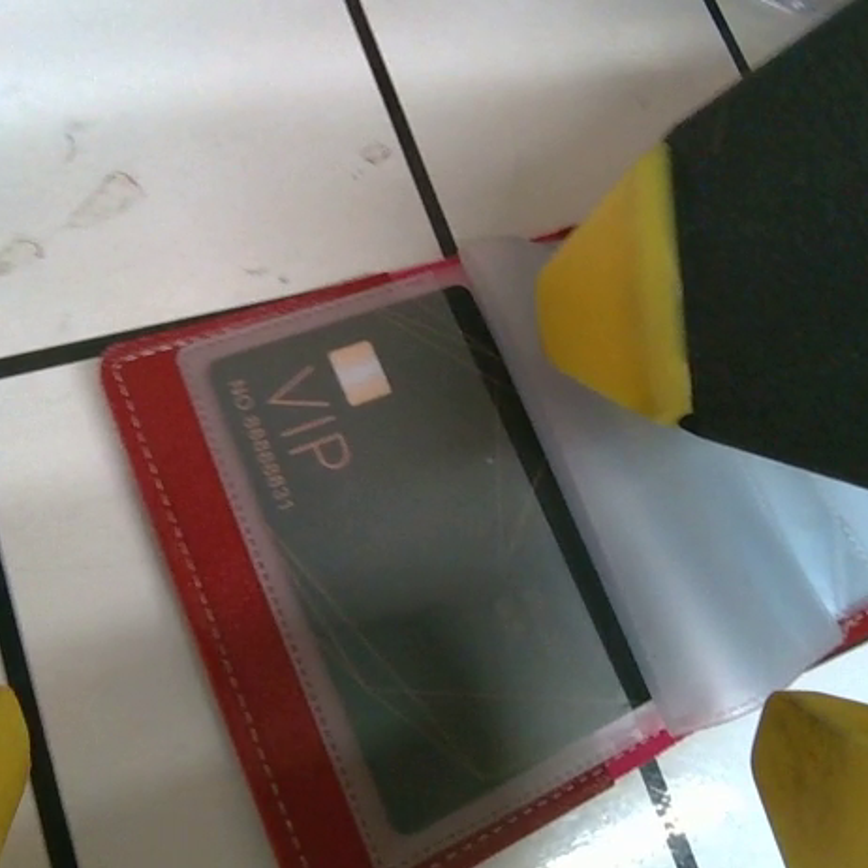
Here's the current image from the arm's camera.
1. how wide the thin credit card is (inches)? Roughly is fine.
approximately 2 in
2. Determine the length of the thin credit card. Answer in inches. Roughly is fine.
approximately 4 in
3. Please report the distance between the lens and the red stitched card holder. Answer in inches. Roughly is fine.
approximately 5 in
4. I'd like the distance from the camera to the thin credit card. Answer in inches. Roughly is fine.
approximately 5 in
